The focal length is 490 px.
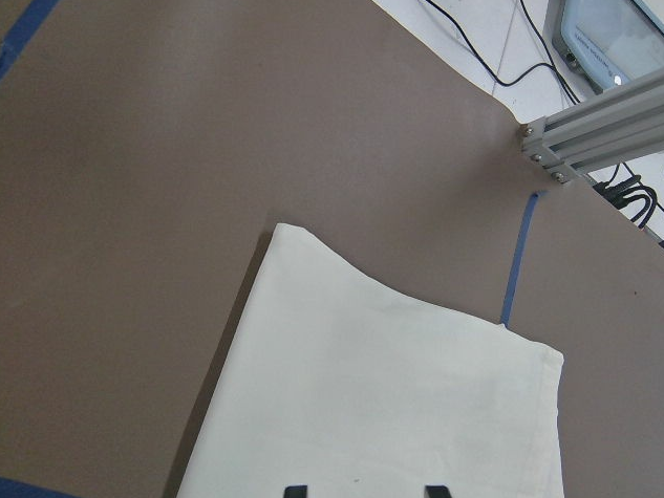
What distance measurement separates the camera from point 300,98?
0.351 metres

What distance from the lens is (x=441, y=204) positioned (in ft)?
1.328

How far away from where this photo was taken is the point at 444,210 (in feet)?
1.332

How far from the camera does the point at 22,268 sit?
0.815ft

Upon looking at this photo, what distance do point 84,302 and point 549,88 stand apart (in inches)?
26.10

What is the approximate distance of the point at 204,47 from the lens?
0.319 m

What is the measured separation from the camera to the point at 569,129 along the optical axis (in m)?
0.421

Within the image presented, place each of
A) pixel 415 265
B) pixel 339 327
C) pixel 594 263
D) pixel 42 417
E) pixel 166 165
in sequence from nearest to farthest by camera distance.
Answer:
pixel 42 417
pixel 166 165
pixel 339 327
pixel 415 265
pixel 594 263

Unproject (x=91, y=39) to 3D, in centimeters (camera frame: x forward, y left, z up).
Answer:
(28.3, 14.0, 12.2)

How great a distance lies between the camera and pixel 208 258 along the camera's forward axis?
299 mm

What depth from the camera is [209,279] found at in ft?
0.973

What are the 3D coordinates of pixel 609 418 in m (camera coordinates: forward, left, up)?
(0.478, -0.274, -0.168)

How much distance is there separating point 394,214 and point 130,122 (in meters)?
0.196

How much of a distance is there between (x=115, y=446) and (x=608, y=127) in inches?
16.72

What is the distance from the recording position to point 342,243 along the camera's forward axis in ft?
1.147

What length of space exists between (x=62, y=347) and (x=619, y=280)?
0.524 meters

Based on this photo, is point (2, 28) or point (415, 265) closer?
point (2, 28)

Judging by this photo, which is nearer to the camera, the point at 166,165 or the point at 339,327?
the point at 166,165

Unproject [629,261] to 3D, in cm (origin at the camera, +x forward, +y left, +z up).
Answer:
(53.9, -33.0, -1.4)

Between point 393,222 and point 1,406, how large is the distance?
269mm

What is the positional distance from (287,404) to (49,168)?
194 mm

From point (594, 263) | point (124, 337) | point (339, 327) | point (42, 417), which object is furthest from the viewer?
point (594, 263)

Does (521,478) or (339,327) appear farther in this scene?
(521,478)
